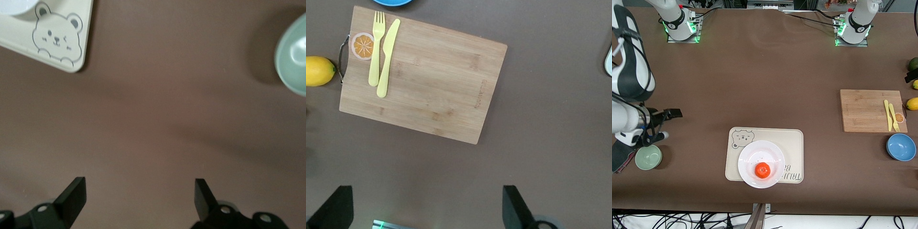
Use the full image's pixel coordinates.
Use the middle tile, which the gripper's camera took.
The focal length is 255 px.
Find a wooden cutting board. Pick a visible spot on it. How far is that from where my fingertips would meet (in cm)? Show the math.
Where the fingertips would meet: pixel (428, 190), depth ≈ 16.4 cm
Wooden cutting board: pixel (436, 82), depth ≈ 55.8 cm
Ahead = object depth - fingertip depth = 55.8 - 16.4 = 39.4 cm
Right of the fingertips ≈ -0.7 cm
Down from the fingertips ≈ -8.9 cm
Total distance = sqrt(ahead^2 + right^2 + down^2) = sqrt(39.4^2 + (-0.7)^2 + (-8.9)^2) = 40.4 cm
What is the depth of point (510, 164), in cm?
61.7
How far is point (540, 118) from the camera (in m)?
0.59
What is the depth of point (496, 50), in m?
0.54
